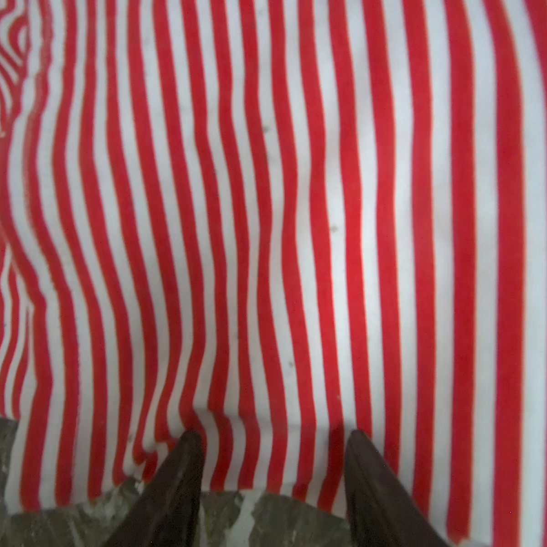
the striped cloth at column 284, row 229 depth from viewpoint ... 4.0 in
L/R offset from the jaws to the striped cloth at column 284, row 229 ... 0.2 in right
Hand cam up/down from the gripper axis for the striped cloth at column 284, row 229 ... up
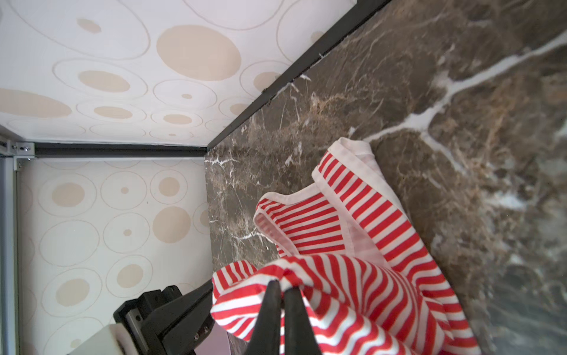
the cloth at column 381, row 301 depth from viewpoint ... 4.6 in
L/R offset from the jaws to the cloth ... 2.3 in right
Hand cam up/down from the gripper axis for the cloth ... down
